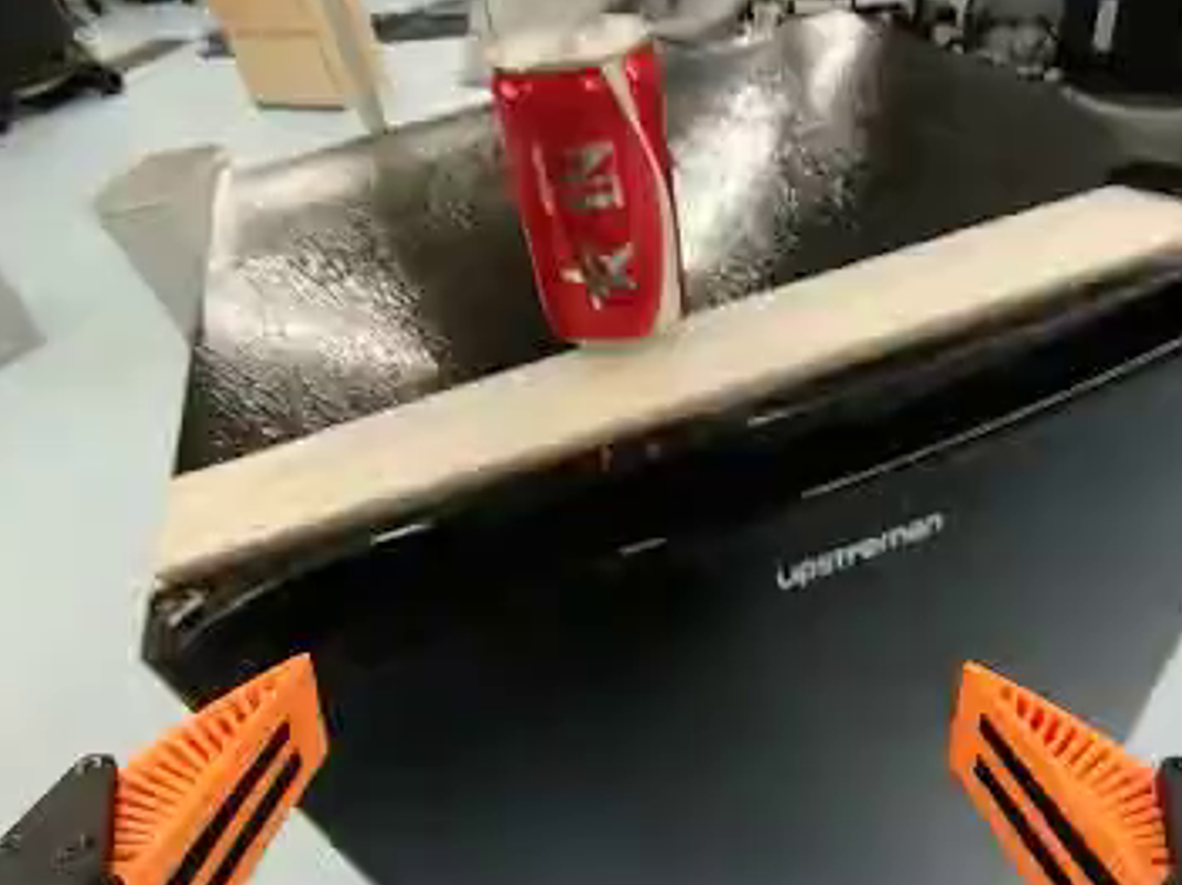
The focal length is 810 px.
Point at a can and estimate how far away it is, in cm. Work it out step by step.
Pixel: (591, 186)
Opposite edges: (514, 198), (669, 170)
Apparent size = sqrt((669 - 514)**2 + (198 - 170)**2) = 158 px
Actual size ~ 5.5 cm
Depth = focal length * actual size / apparent size = 810 * 5.5 / 158 = 28.2 cm
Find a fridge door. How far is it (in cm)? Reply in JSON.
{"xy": [715, 674], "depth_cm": 33.4}
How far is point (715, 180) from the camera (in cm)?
42.0
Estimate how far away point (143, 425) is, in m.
1.808
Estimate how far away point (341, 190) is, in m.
0.478
